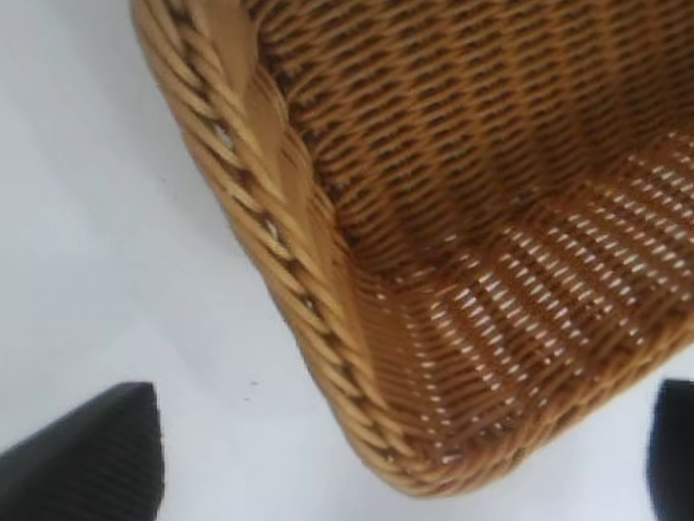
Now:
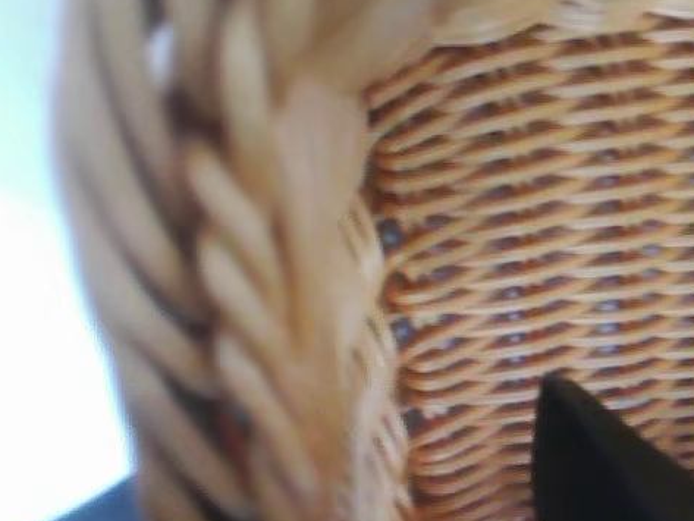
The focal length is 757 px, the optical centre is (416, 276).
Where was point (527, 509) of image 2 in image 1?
[418, 233]
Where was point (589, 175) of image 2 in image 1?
[390, 15]
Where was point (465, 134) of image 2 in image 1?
[307, 10]
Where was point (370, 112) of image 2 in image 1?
[249, 10]
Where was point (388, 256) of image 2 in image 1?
[286, 95]
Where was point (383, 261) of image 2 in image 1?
[284, 99]
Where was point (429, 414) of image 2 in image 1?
[340, 186]
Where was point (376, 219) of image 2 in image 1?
[273, 75]
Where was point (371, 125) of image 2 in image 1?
[253, 18]
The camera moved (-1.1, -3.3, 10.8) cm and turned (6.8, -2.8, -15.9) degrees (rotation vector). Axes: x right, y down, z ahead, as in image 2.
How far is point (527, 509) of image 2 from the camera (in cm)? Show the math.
Match in image 1: (418, 233)
Lens distortion: small
Without the rotation = (418, 233) rotated by (-6.8, 2.8, 15.9) degrees = (454, 329)
Shift in y = 329 - 509 = -180 px
Pixels from centre = 329 - 276 = 53 px
Depth = (focal length * move down - pixels from centre * move ahead) / shift = (757 * (-3.3) - 53 * 10.8) / (-180) = (-2498.1 - 572.4) / (-180) = -3070.5 / (-180) = 17.1 cm
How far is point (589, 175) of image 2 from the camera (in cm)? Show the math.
Match in image 1: (390, 15)
Lens distortion: small
Without the rotation = (390, 15) rotated by (-6.8, 2.8, 15.9) degrees = (485, 118)
Shift in x = 485 - 589 = -104 px
Pixels from centre = 485 - 416 = 69 px
Depth = (focal length * move right - pixels from centre * move ahead) / shift = (757 * (-1.1) - 69 * 10.8) / (-104) = (-832.7 - 745.2) / (-104) = -1577.9 / (-104) = 15.2 cm
